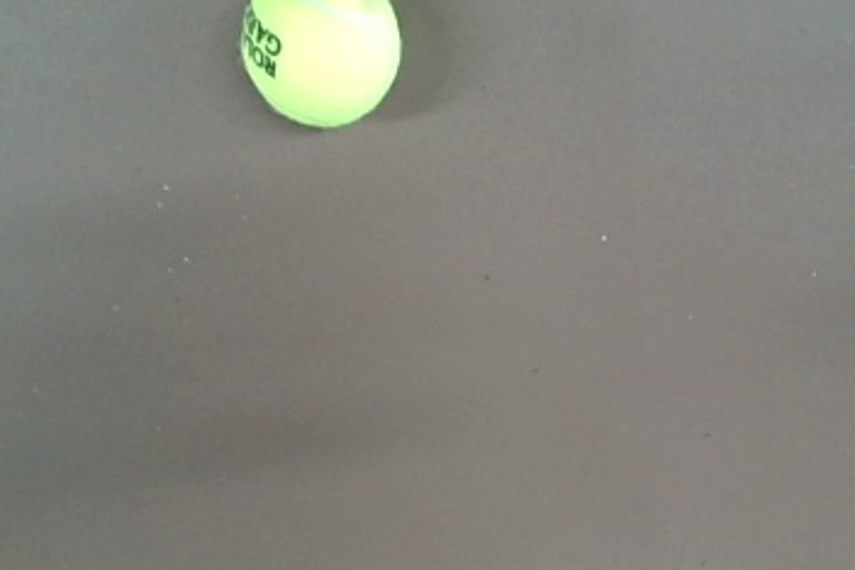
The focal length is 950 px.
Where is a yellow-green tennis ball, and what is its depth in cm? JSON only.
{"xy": [322, 32], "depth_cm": 37.8}
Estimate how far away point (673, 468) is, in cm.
53.1
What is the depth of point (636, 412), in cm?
51.6
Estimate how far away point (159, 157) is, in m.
0.458
